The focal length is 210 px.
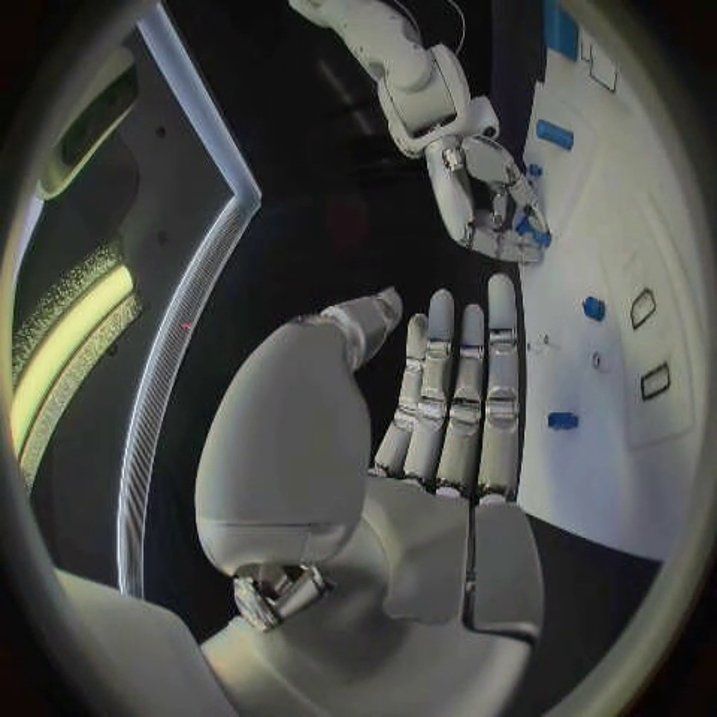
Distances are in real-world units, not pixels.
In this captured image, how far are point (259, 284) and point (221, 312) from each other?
30.0cm

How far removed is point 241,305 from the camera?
1005mm

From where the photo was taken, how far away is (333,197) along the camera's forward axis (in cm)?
108.2

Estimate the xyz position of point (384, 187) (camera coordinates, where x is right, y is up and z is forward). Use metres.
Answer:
(0.129, 0.786, 0.994)

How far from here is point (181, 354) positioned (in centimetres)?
98.7

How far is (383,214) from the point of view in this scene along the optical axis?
36.07 inches

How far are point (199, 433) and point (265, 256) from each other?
89.8cm

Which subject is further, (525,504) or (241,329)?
(241,329)

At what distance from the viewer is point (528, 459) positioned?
17.8cm

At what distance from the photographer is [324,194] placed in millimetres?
1122

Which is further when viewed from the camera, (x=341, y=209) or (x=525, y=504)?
(x=341, y=209)

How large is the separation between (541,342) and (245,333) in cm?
110.4

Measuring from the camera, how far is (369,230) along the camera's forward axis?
906 millimetres

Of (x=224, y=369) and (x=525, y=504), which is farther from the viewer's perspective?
(x=224, y=369)

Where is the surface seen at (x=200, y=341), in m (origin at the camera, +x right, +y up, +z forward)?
(-1.008, 0.085, 1.018)

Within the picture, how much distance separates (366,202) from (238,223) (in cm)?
99.7

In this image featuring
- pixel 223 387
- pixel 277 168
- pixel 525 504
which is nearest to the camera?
pixel 525 504

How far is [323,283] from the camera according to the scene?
0.877m

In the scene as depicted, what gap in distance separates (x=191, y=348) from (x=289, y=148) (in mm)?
1260

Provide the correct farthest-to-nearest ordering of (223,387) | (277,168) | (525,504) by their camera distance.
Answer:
(277,168) > (223,387) > (525,504)

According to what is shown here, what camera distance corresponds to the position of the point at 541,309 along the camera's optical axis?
0.188m

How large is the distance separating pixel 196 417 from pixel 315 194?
1316 mm

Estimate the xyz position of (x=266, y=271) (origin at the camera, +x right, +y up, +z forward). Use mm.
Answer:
(-544, 398, 1031)
